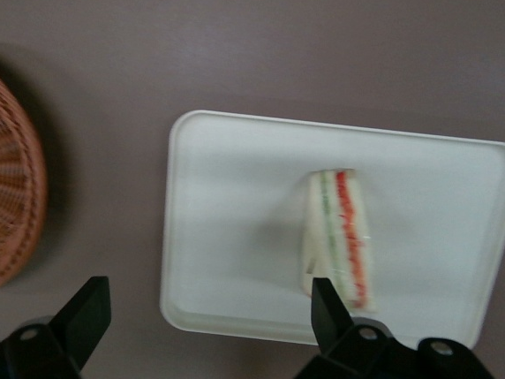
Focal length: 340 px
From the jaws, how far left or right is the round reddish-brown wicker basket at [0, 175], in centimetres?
25.3 centimetres left.
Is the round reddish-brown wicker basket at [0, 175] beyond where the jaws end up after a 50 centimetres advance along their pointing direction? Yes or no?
No.
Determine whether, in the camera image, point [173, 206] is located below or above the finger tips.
Above.
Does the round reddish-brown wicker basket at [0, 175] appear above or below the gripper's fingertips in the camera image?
Above.
